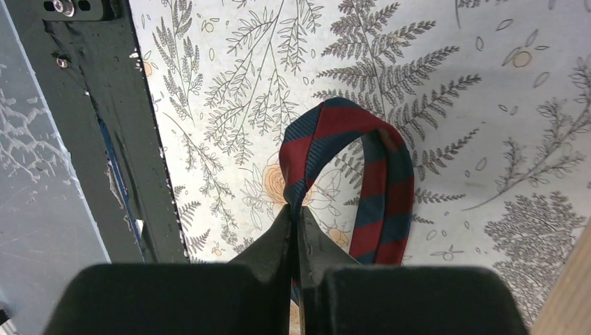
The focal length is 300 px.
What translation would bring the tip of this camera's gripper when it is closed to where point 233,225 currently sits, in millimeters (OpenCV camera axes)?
(-58, 31, 120)

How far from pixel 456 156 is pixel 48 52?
32.1 cm

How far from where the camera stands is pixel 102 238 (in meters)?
0.35

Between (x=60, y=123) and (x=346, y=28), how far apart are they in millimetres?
279

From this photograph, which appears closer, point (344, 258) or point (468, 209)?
point (344, 258)

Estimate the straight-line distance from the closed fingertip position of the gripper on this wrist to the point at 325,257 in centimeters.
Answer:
7.0

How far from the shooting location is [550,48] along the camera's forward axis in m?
0.14

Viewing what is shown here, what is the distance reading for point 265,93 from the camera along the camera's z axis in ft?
0.66

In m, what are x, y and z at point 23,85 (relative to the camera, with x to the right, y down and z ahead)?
(-0.254, -0.079, 0.276)

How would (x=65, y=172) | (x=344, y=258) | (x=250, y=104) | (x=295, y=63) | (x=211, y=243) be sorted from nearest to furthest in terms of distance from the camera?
(x=344, y=258) → (x=295, y=63) → (x=250, y=104) → (x=211, y=243) → (x=65, y=172)

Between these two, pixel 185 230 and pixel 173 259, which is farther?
pixel 173 259

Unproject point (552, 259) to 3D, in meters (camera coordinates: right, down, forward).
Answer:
(0.159, 0.056, 0.187)

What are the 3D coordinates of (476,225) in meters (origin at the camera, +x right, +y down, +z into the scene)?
(0.115, 0.035, 0.193)

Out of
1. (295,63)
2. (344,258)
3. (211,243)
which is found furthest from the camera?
(211,243)

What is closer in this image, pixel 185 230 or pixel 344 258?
pixel 344 258

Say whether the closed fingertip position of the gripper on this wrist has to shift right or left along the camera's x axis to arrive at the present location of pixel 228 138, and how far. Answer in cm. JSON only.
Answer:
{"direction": "left", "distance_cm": 5.2}

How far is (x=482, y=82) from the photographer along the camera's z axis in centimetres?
15.7

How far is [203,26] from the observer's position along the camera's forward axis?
19.5 centimetres

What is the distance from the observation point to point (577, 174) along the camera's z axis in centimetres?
16.1

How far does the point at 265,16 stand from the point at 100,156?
0.700ft

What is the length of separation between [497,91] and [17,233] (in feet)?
1.89

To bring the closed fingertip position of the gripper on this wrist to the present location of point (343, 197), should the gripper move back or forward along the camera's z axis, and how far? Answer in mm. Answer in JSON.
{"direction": "forward", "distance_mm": 69}

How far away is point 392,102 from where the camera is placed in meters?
0.18

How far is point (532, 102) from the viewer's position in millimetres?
154

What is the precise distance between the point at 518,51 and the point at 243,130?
0.17 metres

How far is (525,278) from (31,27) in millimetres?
413

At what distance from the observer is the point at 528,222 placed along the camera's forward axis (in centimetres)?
18.1
